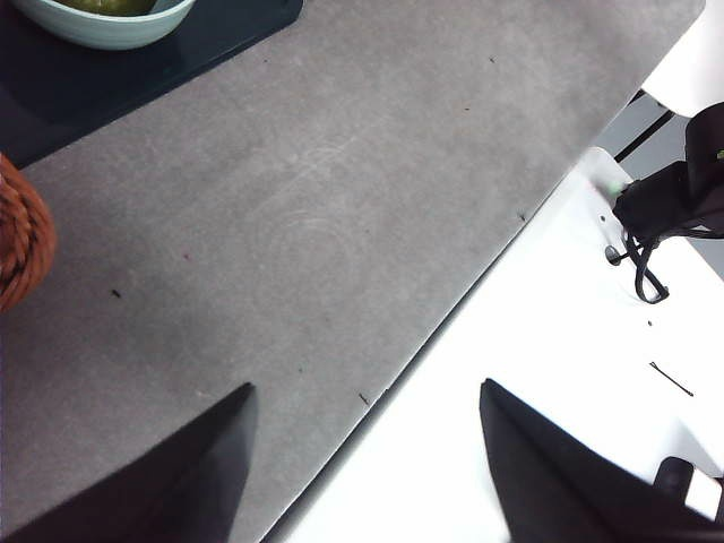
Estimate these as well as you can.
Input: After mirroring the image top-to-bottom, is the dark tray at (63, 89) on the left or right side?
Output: left
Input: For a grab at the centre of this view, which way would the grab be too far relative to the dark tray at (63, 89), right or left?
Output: right
